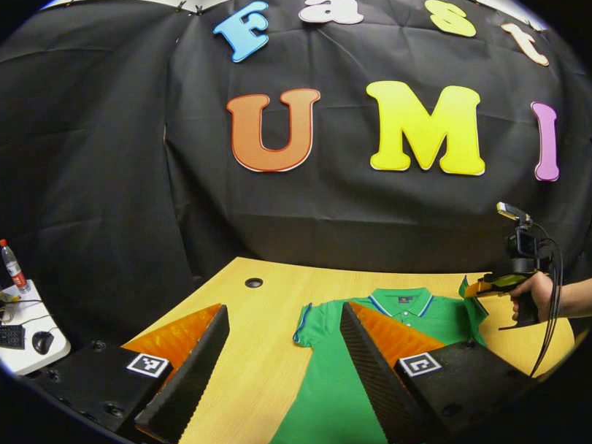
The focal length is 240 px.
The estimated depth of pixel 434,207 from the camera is 56 cm.
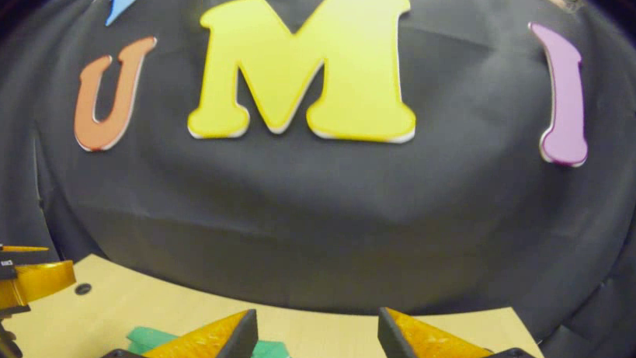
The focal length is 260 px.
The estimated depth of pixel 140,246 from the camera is 43 cm.
